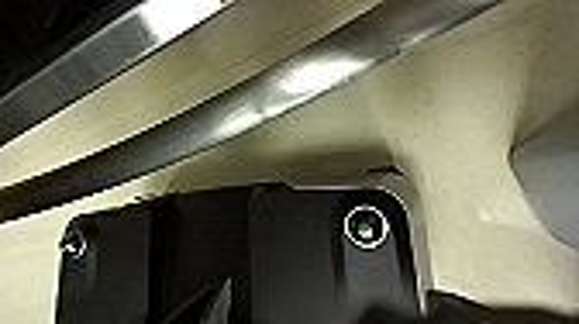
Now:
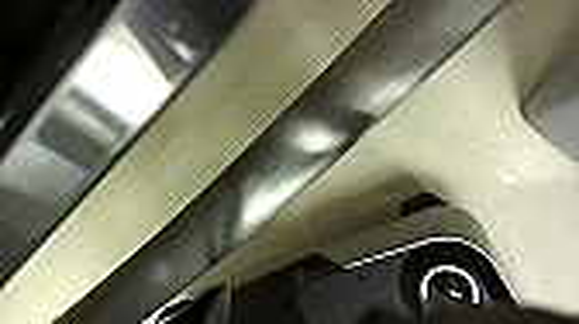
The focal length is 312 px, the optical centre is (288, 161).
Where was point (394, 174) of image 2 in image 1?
[376, 145]
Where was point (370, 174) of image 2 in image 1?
[356, 139]
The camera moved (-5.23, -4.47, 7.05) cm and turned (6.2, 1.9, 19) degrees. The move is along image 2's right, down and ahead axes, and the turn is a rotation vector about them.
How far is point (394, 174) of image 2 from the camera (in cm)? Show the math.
In image 1: (376, 145)
Lens distortion: small
Corrected for the turn = (376, 145) rotated by (-6.2, -1.9, -19) degrees = (360, 152)
Parallax in x = 360 − 394 = -34 px
Pixels from centre = 360 − 288 = 72 px
Depth = (focal length × move right − pixels from centre × move ahead) / parallax = (312 × (-5.23) − 72 × 7.05) / (-34) = (-1631.76 − 507.6) / (-34) = -2139.36 / (-34) = 62.9 cm
